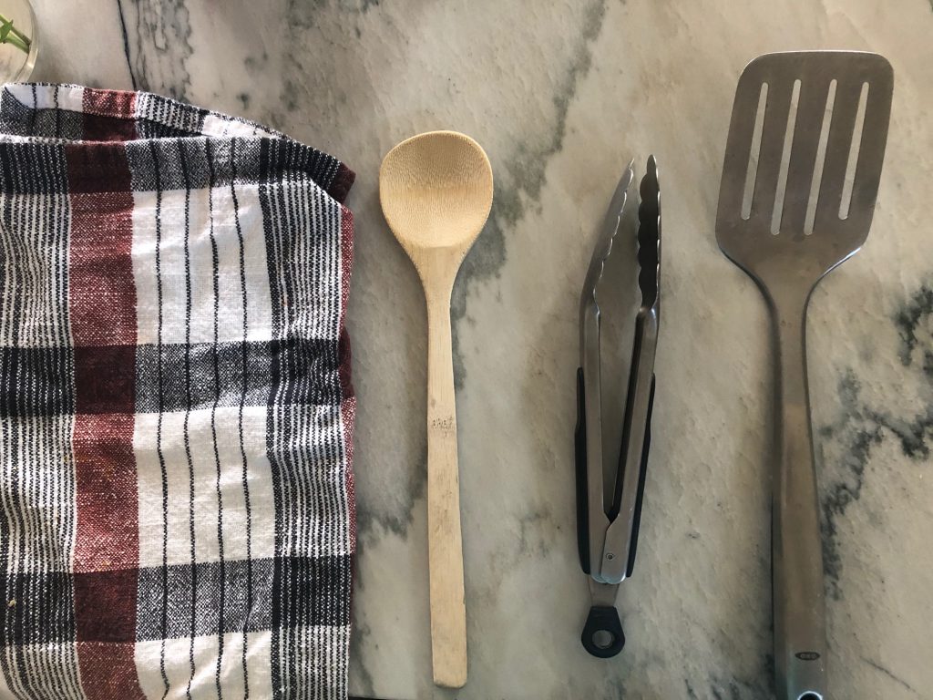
Operator: Judging by the image, how wide do you think the slotted spatula head at (804, 161) is? Report lengths in inches. Leave out the unit.
Robot: 3.1
Operator: Give me the range from the camera to the spatula slot at (820, 159). Report lengths in inches. Leave out the unit.
Robot: 20.3
Operator: What is the true length of the spatula slot at (820, 159), not its size in pixels? Report lengths in inches. Leave out the unit.
Robot: 3.2
Operator: Give me a length estimate for the slotted spatula head at (804, 161). Report lengths in inches. Leave out the unit.
Robot: 5.1
Operator: Can u tell how long the metal tongs at (635, 439) is
Report lengths in inches. Leave out the unit.
Robot: 9.8
Operator: Planning a pinch grasp on the metal tongs at (635, 439): how wide is it? Report lengths in inches. Leave out the unit.
Robot: 1.3
Operator: Can you tell how far the metal tongs at (635, 439) is from the camera? Report lengths in inches. Leave out the unit.
Robot: 19.3
Operator: The slotted spatula head at (804, 161) is how far from the camera? Report lengths in inches. Leave out the unit.
Robot: 20.2
